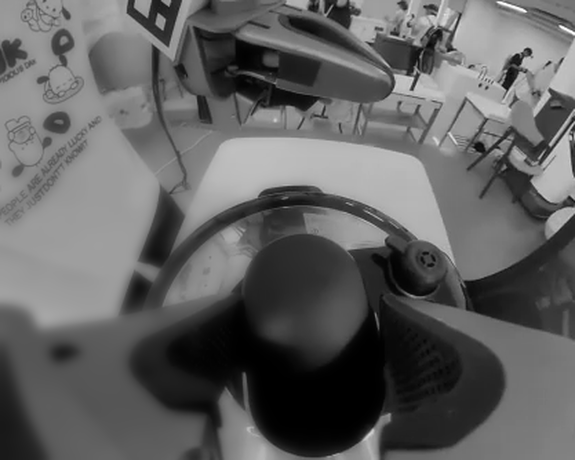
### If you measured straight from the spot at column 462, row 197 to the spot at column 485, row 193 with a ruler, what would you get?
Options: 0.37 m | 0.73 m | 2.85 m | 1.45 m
0.37 m

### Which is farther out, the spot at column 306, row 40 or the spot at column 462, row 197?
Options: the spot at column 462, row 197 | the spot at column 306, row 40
the spot at column 462, row 197

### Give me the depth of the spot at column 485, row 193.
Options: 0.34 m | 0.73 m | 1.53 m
1.53 m

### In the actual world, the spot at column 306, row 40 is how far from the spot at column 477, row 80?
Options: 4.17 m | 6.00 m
6.00 m

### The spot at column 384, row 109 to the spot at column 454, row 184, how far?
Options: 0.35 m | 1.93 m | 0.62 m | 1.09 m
1.09 m

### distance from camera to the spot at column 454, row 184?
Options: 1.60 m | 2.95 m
1.60 m

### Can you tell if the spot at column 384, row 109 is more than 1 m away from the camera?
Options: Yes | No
Yes

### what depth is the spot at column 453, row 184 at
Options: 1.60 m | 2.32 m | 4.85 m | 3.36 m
1.60 m

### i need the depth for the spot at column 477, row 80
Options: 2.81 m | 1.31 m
2.81 m

